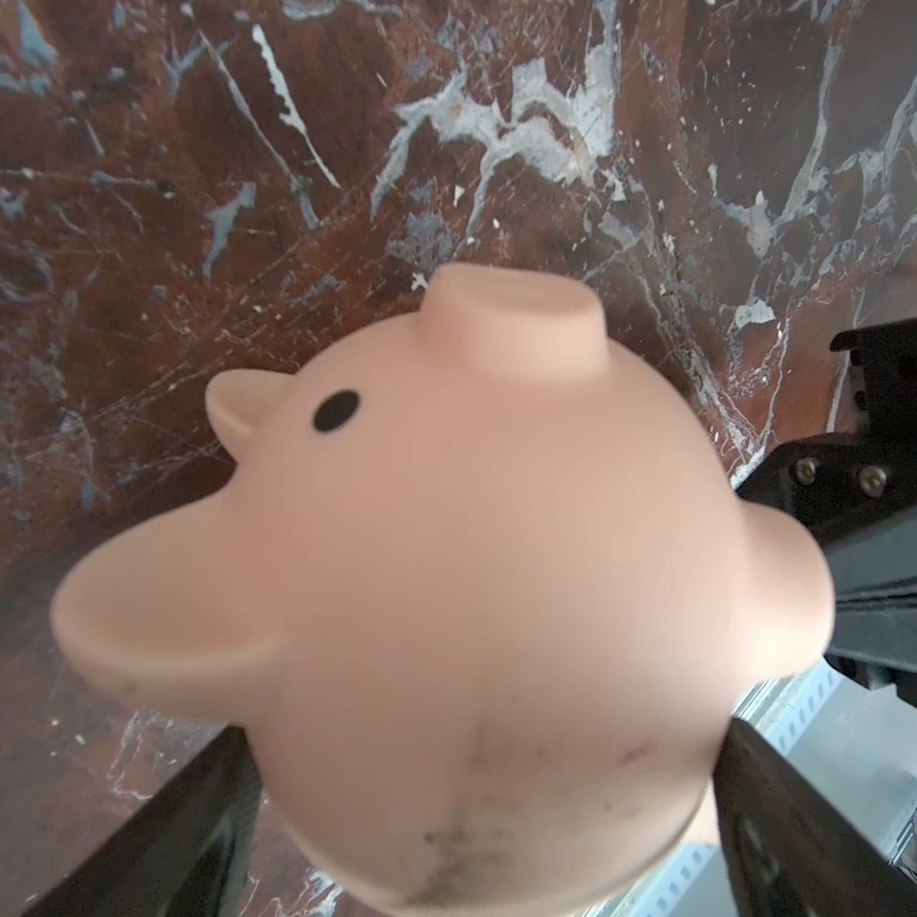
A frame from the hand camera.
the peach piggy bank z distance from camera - 6 centimeters
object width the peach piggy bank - 12 centimeters
